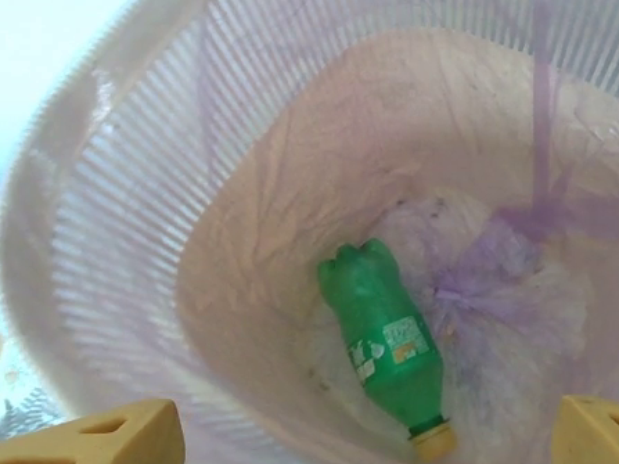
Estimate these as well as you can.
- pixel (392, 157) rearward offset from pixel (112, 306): 20 cm
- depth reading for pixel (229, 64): 25 cm
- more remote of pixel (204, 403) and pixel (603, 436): pixel (204, 403)
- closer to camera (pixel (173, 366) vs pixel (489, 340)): pixel (173, 366)
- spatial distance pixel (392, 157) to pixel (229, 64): 19 cm
